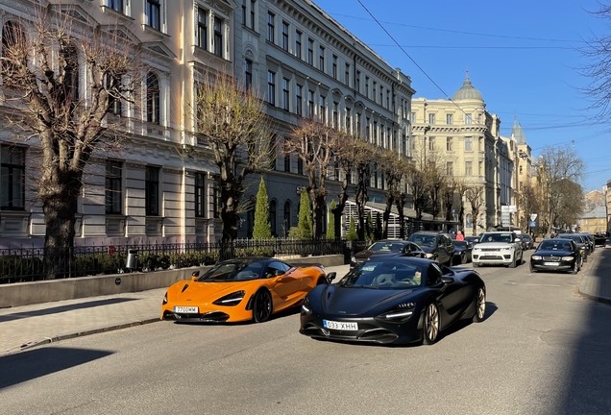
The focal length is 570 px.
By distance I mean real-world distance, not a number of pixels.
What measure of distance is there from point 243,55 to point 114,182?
517 inches

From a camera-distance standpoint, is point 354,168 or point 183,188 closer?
point 183,188

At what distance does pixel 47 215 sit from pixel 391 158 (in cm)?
3064

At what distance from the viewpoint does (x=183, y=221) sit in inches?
1162

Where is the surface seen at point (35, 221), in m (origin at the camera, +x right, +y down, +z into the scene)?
(-10.32, 0.53, 21.84)

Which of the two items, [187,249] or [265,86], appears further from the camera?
[265,86]

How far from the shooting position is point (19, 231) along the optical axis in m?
21.4

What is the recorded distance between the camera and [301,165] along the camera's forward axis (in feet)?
139

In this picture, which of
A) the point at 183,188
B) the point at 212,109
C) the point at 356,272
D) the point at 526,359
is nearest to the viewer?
the point at 526,359

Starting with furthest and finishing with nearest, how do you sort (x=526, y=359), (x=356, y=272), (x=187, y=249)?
(x=187, y=249) > (x=356, y=272) > (x=526, y=359)

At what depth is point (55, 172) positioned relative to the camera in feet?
50.3

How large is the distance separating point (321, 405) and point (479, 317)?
19.9 ft

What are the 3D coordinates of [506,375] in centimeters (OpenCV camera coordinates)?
(235, 196, 668)

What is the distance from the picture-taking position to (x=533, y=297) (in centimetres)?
1516

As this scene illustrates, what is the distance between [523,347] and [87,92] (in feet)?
67.4

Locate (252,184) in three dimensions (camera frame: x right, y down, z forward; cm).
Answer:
(-331, -140, 3556)

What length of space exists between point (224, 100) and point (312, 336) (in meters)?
16.6

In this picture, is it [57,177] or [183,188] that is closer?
[57,177]

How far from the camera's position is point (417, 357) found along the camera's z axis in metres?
7.59

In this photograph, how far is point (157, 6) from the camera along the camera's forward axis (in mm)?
28531

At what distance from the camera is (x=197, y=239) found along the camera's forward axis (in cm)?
3073

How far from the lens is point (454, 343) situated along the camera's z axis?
340 inches

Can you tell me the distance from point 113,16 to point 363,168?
58.7 feet
